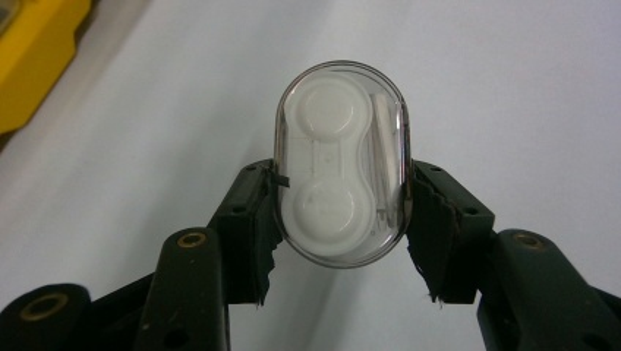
By what amount is the spot at pixel (x=68, y=155) deeper than the spot at pixel (x=322, y=129)?
8.3 cm.
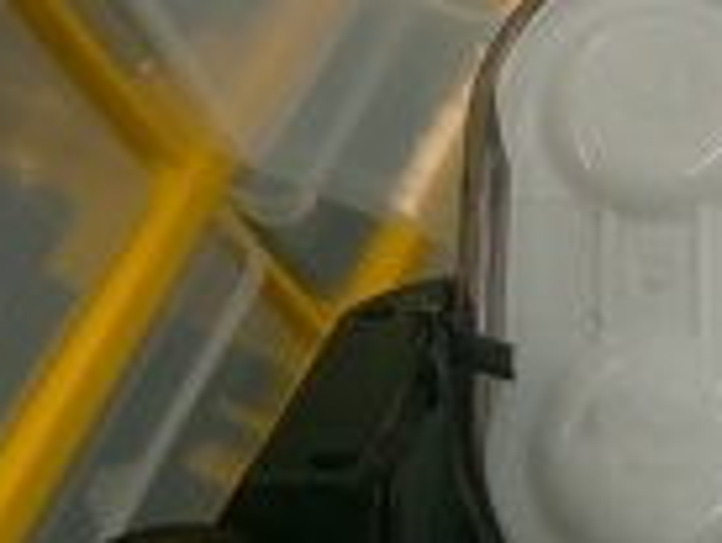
By what amount is the spot at pixel (x=276, y=260) deeper than the spot at pixel (x=144, y=303)?
3.9 cm.
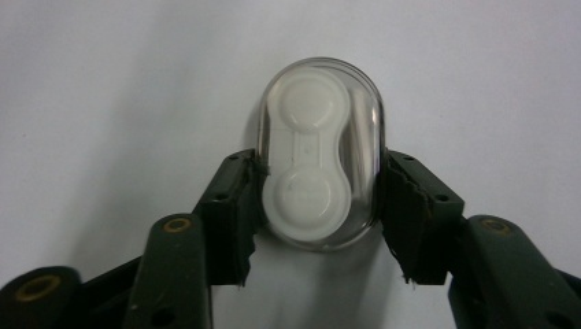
By what amount is the spot at pixel (x=158, y=41) deeper than the spot at pixel (x=417, y=188)?
4.9 cm.
